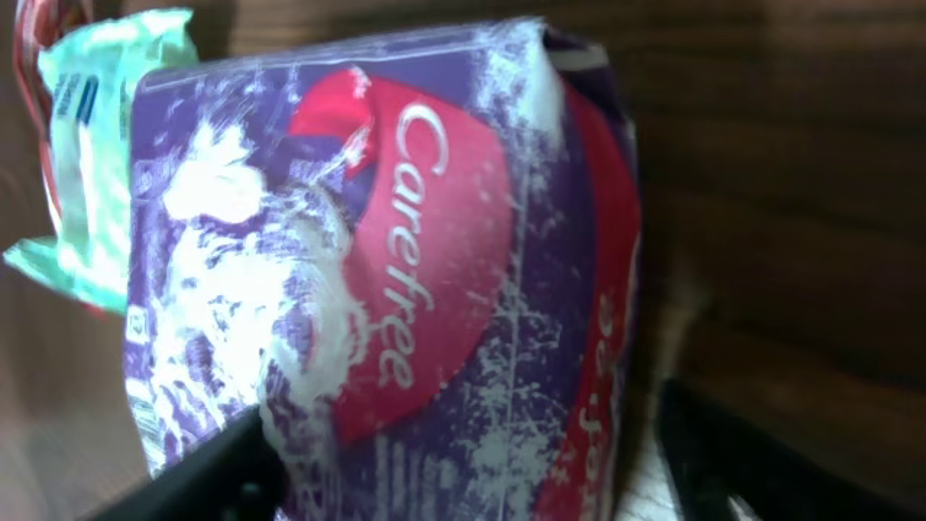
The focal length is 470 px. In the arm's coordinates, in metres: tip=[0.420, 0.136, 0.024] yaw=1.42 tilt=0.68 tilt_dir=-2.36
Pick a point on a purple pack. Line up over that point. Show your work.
Purple pack: pixel (387, 203)
Going straight down, the gripper lands at: (457, 430)
Error right in the image ≈ 0.006 m (measured parallel to the ground, though from here the point appears left of the landing spot)
Error up in the image ≈ 0.043 m
Image right, in the arm's axes = (cos(yaw), sin(yaw)) = (cos(1.42), sin(1.42)) = (0.150, 0.989)
Image up, in the arm's axes = (-sin(yaw), cos(yaw)) = (-0.989, 0.150)
Move = error right × image right + error up × image up = 0.006 × (0.150, 0.989) + 0.043 × (-0.989, 0.150) = (-0.042, 0.012) m
Target = tip + move = (0.420, 0.136) + (-0.042, 0.012) = (0.378, 0.148) m
Length of the move = √((-0.042)² + 0.012²) = 0.044 m
Lined up before moving (within 0.02 m)? 0.044 ≥ 0.02, so no
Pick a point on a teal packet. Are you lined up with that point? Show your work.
Teal packet: pixel (94, 65)
Going straight down, the gripper lands at: (457, 430)
Error right in the image ≈ -0.159 m
Error up in the image ≈ 0.102 m
Image right, in the arm's axes = (cos(yaw), sin(yaw)) = (cos(1.42), sin(1.42)) = (0.150, 0.989)
Image up, in the arm's axes = (-sin(yaw), cos(yaw)) = (-0.989, 0.150)
Move = error right × image right + error up × image up = -0.159 × (0.150, 0.989) + 0.102 × (-0.989, 0.150) = (-0.125, -0.142) m
Target = tip + move = (0.420, 0.136) + (-0.125, -0.142) = (0.295, -0.006) m
Length of the move = √((-0.125)² + (-0.142)²) = 0.189 m
Lined up (within 0.02 m)? 0.189 ≥ 0.02, so no
